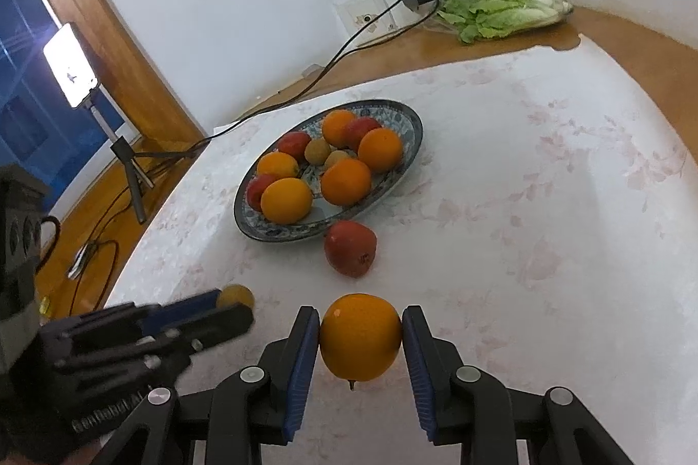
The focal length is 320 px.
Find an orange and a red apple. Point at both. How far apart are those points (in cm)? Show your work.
Orange: pixel (360, 334), depth ~ 11.0 cm
Red apple: pixel (349, 242), depth ~ 17.5 cm
Difference in the image plane ~ 3.2 cm
Depth difference = 17.5 - 11.0 = 6.5 cm
Total distance = sqrt(difference in the image plane**2 + depth difference**2) = sqrt(3.2**2 + 6.5**2) = 7.2 cm
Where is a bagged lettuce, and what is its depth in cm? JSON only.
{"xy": [491, 6], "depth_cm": 33.3}
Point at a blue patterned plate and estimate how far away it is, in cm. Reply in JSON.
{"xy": [394, 115], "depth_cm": 26.9}
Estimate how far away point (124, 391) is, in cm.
7.5
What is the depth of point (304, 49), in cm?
49.7
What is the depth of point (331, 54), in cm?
51.4
